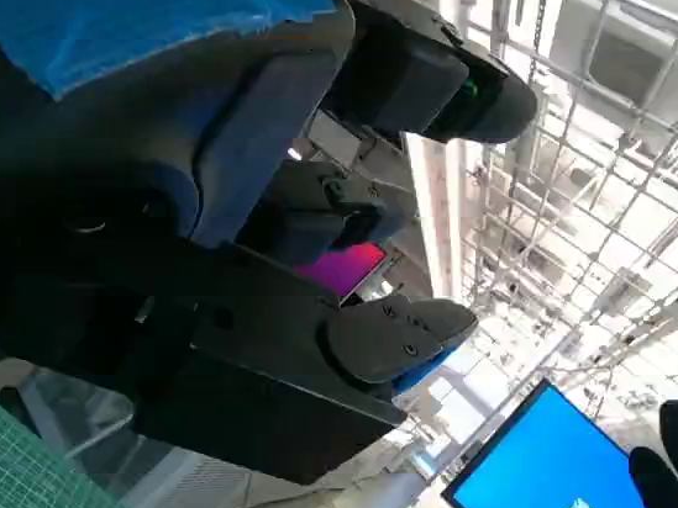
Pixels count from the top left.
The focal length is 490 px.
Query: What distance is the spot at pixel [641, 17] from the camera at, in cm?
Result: 218.0 centimeters
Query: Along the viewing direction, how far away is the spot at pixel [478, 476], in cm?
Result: 101.2 centimeters
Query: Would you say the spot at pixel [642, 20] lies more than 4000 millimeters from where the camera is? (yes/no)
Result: no
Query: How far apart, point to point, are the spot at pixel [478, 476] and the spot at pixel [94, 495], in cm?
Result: 84.3 centimeters
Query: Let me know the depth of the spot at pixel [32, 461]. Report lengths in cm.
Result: 35.5 centimeters
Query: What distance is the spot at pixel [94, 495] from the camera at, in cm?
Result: 38.4 centimeters
